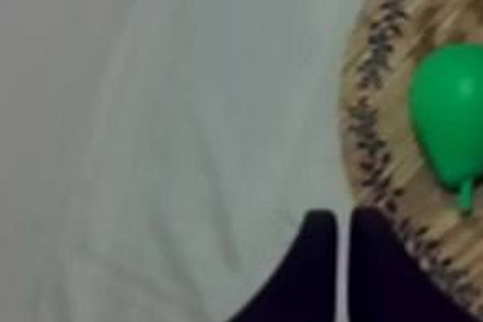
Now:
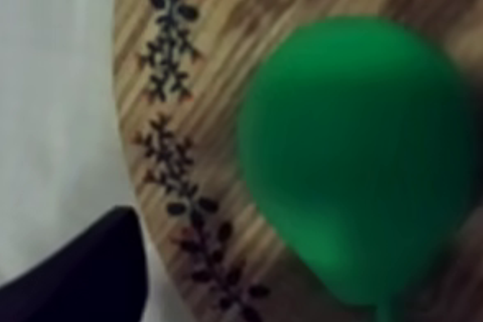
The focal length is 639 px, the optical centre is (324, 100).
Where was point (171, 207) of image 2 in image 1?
[359, 144]
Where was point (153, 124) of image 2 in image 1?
[359, 100]
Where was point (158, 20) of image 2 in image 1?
[372, 50]
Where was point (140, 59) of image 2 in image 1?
[358, 68]
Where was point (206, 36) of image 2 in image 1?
[394, 60]
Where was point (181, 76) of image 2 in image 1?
[378, 77]
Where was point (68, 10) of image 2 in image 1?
[316, 45]
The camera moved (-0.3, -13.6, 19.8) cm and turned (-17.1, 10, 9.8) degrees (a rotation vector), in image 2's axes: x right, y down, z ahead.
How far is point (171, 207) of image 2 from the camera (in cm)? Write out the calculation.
Match in image 1: (359, 144)
Lens distortion: too large to triangulate
Estimated depth ≈ 22.2 cm
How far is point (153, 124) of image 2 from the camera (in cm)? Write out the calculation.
Match in image 1: (359, 100)
Lens distortion: too large to triangulate
Estimated depth ≈ 22.1 cm
